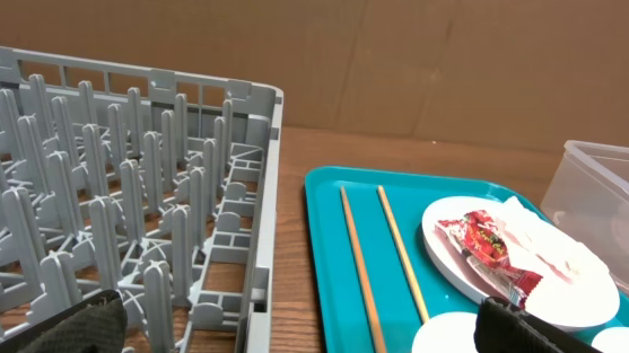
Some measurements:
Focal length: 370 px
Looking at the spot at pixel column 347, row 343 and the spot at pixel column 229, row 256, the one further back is the spot at pixel column 229, row 256.
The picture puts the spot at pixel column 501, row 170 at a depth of 60.6 cm.
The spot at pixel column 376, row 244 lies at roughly 38.0 cm from the camera.
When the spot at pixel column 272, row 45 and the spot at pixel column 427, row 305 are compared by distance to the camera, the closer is the spot at pixel column 427, row 305.
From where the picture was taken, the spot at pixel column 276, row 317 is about 28.5 cm away.
